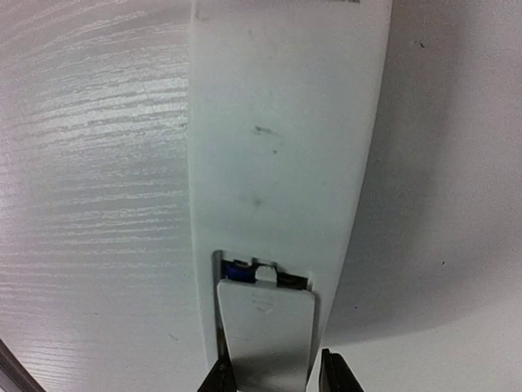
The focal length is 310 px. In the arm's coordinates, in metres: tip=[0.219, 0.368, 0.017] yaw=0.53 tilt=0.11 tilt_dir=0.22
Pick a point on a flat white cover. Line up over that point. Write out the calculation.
Flat white cover: at (269, 339)
Going straight down, the gripper lands at: (277, 371)
Error right in the picture ~ -0.002 m
Error up in the picture ~ 0.019 m
Picture right, in the arm's axes = (cos(yaw), sin(yaw)) = (cos(0.53), sin(0.53)) = (0.863, 0.506)
Picture up, in the arm's axes = (-sin(yaw), cos(yaw)) = (-0.506, 0.863)
Move = error right * picture right + error up * picture up = -0.002 * (0.863, 0.506) + 0.019 * (-0.506, 0.863) = (-0.011, 0.015) m
Goal = tip + move = (0.219, 0.368) + (-0.011, 0.015) = (0.208, 0.383) m
Length of the move = sqrt((-0.011)**2 + 0.015**2) = 0.019 m
Lined up before moving (within 0.02 m)? 0.019 < 0.02, so yes
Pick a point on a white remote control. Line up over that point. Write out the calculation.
White remote control: at (285, 134)
Going straight down, the gripper lands at: (277, 371)
Error right in the picture ~ 0.003 m
Error up in the picture ~ 0.077 m
Picture right, in the arm's axes = (cos(yaw), sin(yaw)) = (cos(0.53), sin(0.53)) = (0.863, 0.506)
Picture up, in the arm's axes = (-sin(yaw), cos(yaw)) = (-0.506, 0.863)
Move = error right * picture right + error up * picture up = 0.003 * (0.863, 0.506) + 0.077 * (-0.506, 0.863) = (-0.036, 0.068) m
Goal = tip + move = (0.219, 0.368) + (-0.036, 0.068) = (0.183, 0.436) m
Length of the move = sqrt((-0.036)**2 + 0.068**2) = 0.077 m
Lined up before moving (within 0.02 m)? 0.077 >= 0.02, so no
